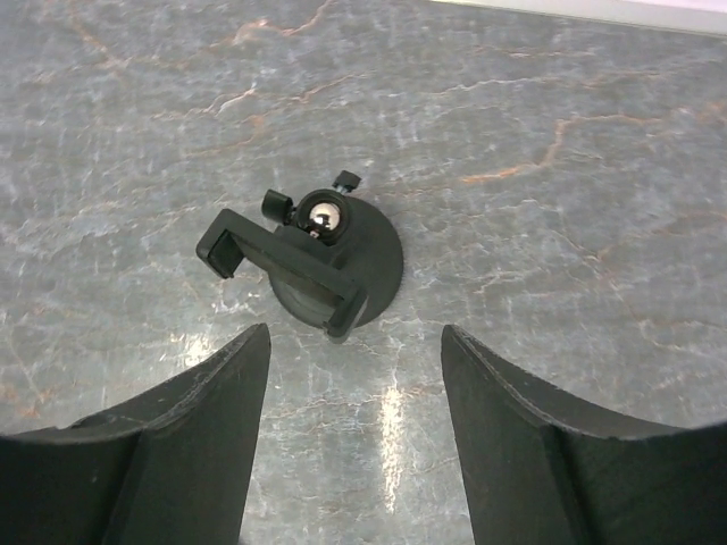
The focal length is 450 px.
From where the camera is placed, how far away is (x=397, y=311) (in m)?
0.373

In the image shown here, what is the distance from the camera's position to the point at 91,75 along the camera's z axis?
38.9cm

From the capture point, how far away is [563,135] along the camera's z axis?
39.2 cm

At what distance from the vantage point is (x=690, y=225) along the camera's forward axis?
385 millimetres

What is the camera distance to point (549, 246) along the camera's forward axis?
0.381m

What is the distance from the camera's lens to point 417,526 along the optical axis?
35.5 cm

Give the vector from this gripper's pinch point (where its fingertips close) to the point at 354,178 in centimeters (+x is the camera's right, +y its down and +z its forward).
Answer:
(-0.1, -6.8, 7.4)

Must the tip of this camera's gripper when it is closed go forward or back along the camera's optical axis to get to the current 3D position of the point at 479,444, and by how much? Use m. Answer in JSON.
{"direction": "back", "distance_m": 0.047}

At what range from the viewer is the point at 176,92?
0.389 meters

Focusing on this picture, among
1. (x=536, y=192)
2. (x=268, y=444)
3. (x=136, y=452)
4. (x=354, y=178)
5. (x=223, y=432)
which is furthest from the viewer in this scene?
(x=536, y=192)

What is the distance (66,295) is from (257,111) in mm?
225

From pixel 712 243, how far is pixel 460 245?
0.223 meters

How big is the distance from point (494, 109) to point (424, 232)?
0.423 feet

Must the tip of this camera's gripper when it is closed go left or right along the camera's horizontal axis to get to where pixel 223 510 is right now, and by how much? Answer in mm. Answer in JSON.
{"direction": "left", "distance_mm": 29}

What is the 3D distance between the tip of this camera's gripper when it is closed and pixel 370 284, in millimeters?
209

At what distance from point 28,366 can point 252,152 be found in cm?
25.7

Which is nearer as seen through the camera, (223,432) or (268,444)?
(223,432)

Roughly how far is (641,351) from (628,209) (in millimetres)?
123

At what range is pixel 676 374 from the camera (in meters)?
0.371

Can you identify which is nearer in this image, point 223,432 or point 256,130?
point 223,432

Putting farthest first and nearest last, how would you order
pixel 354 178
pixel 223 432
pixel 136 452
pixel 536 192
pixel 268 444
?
pixel 536 192 → pixel 268 444 → pixel 354 178 → pixel 223 432 → pixel 136 452

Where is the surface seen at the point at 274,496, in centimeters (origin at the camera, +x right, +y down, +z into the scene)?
(-7.0, 18.0, 35.5)

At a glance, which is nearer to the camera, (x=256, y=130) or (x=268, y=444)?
(x=268, y=444)

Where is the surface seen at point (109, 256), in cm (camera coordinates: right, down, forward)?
(-21.3, -1.5, 37.3)

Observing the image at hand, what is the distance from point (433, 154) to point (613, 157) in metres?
0.161

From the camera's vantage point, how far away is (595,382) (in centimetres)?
36.9

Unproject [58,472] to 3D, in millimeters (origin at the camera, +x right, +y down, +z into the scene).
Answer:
(-33, 21, 47)
